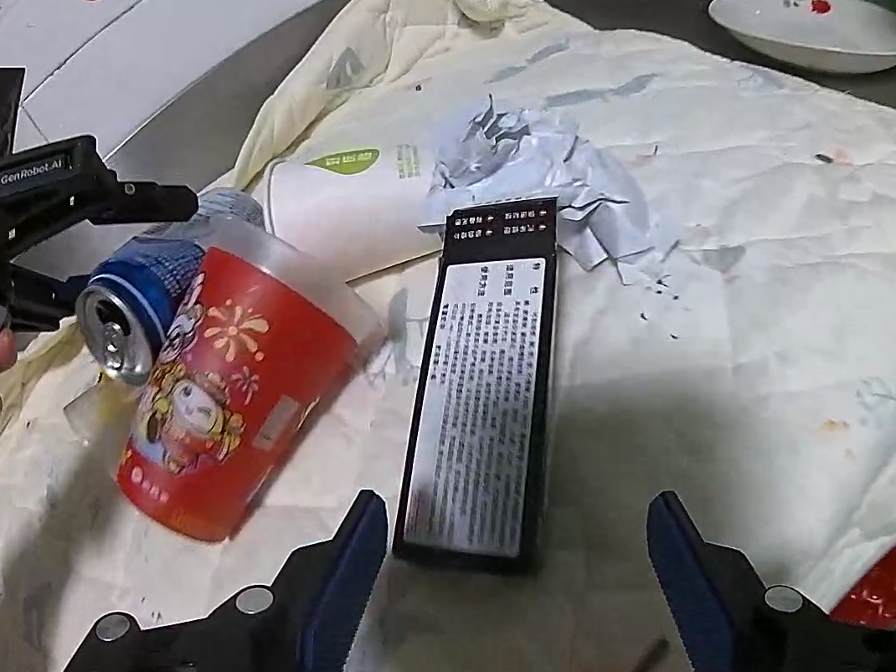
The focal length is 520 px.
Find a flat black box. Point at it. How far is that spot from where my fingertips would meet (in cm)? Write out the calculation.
Where the fingertips would meet: at (515, 512), depth ≈ 12.9 cm
Flat black box: at (489, 379), depth ≈ 16.1 cm
Forward = object depth − fingertip depth = 16.1 − 12.9 = 3.2 cm
Right of the fingertips ≈ -0.8 cm
Down from the fingertips ≈ -3.4 cm
Total distance = √(forward² + right² + down²) = √(3.2² + (-0.8)² + (-3.4)²) = 4.7 cm
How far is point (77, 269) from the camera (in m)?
0.351
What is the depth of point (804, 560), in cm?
13.8
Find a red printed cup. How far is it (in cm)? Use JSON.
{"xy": [238, 404], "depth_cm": 16.8}
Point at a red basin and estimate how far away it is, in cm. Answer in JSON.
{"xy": [874, 605], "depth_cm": 31.7}
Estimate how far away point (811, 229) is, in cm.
19.1
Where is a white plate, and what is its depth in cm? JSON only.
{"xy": [816, 23], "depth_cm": 32.1}
